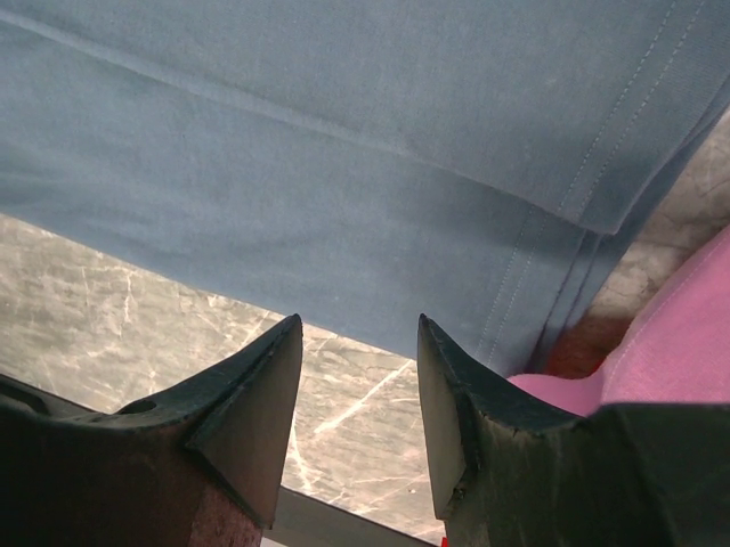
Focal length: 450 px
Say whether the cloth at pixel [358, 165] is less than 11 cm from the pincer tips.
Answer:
Yes
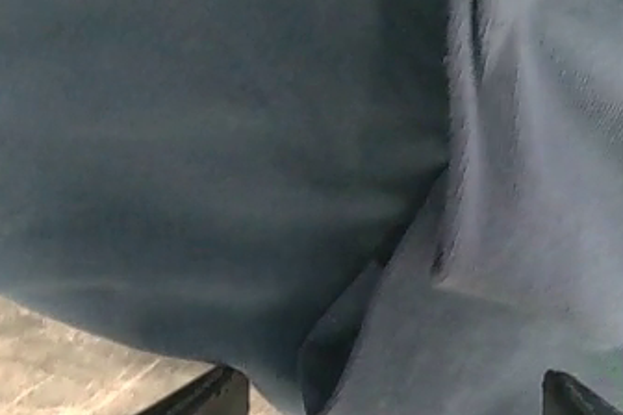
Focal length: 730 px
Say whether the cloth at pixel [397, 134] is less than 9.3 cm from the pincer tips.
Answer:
Yes
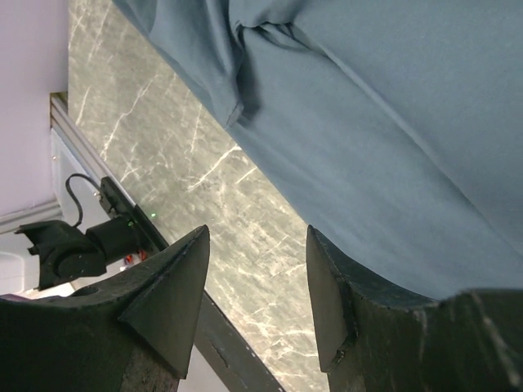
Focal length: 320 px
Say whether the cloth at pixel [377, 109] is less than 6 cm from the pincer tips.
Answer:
No
